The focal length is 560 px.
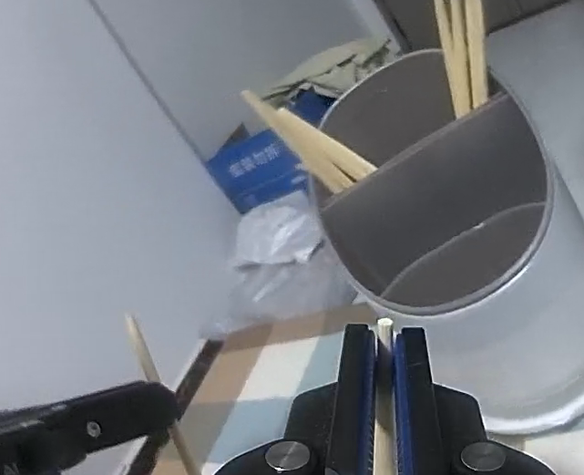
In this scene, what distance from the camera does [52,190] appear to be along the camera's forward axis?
120.1 cm

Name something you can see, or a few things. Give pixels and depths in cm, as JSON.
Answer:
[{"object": "holder", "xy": [519, 286], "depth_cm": 21.0}]

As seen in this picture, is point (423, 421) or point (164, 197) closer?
point (423, 421)

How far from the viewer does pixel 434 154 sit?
0.257 metres

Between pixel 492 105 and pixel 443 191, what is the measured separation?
0.156ft

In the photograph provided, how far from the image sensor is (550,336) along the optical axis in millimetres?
226

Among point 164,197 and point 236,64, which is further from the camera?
point 236,64

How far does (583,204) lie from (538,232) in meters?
0.968

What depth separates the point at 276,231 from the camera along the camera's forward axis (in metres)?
1.430

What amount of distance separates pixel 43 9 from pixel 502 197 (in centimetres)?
137.9

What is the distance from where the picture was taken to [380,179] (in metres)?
0.268

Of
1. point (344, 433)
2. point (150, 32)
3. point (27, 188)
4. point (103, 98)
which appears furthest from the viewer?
point (150, 32)

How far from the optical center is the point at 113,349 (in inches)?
48.36

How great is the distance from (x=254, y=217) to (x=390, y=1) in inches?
62.76

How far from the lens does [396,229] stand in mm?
265

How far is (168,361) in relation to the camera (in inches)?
52.37

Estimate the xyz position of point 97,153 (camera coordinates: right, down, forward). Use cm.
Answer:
(-48.4, -19.6, 131.3)

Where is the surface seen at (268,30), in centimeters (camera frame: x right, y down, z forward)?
(-10.3, -75.7, 197.4)
